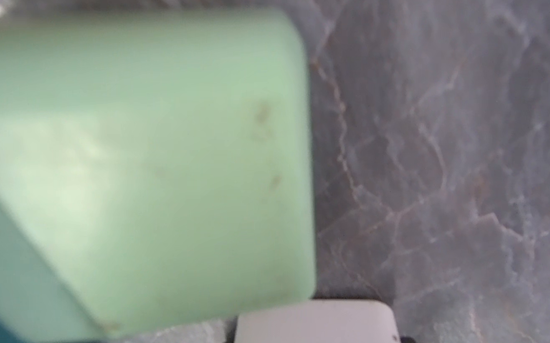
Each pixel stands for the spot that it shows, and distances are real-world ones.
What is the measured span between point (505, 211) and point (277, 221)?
0.231ft

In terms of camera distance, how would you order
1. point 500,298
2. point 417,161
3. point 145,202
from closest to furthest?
point 145,202 → point 417,161 → point 500,298

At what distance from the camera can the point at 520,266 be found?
79 mm

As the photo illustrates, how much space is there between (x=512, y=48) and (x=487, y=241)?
0.166ft

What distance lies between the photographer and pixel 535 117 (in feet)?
0.18

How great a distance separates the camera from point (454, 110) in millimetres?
56

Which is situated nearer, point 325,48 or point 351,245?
point 325,48

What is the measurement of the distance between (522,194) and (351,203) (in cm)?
4.6

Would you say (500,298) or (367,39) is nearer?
(367,39)

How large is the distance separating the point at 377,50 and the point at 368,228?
40 millimetres

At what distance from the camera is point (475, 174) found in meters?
0.06

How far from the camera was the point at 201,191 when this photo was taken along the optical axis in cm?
3.3

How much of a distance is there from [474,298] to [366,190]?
6.4 cm

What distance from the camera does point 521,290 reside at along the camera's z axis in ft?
0.28

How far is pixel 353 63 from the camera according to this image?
0.05 meters

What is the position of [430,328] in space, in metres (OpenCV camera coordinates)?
(0.059, 0.056, 0.095)

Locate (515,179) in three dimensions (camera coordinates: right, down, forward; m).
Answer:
(0.060, 0.002, 0.064)

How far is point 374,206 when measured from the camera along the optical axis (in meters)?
0.07

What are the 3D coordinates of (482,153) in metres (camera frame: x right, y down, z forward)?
(0.048, -0.004, 0.060)

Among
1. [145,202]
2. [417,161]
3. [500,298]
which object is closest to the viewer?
[145,202]

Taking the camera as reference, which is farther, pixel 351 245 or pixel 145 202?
pixel 351 245

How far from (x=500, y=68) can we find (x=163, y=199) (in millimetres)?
63

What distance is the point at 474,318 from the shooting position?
0.09m
